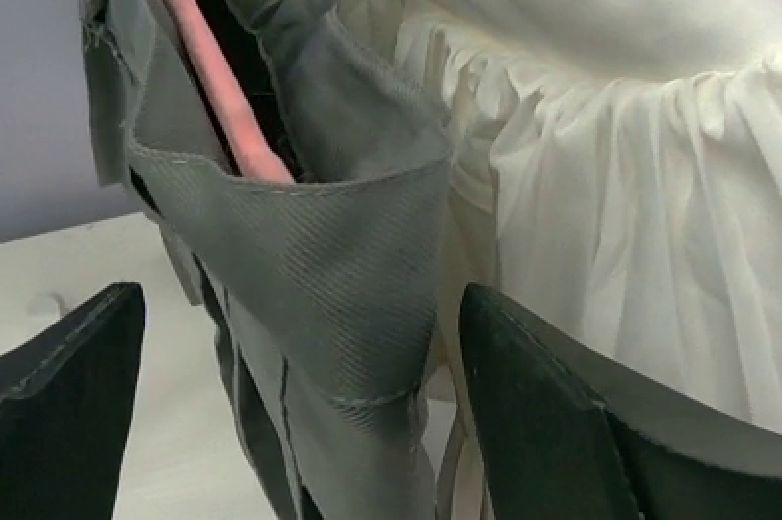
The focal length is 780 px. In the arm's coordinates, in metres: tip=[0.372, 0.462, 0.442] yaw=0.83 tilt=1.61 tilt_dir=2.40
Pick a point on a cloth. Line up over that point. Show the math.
Cloth: pixel (316, 268)
Where the gripper would land: (300, 300)
Error right in the picture ≈ 0.004 m
Error up in the picture ≈ -0.014 m (measured parallel to the ground, though from here the point appears above the landing spot)
Picture right, in the arm's axes = (cos(yaw), sin(yaw)) = (cos(0.83), sin(0.83)) = (0.675, 0.738)
Picture up, in the arm's axes = (-sin(yaw), cos(yaw)) = (-0.738, 0.675)
Move = error right · picture right + error up · picture up = 0.004 · (0.675, 0.738) + (-0.014) · (-0.738, 0.675) = (0.013, -0.006) m
Target = tip + move = (0.372, 0.462) + (0.013, -0.006) = (0.385, 0.456) m
Distance to move = √(0.013² + (-0.006)²) = 0.014 m
Already lined up (within 0.02 m)? 0.014 < 0.02, so yes
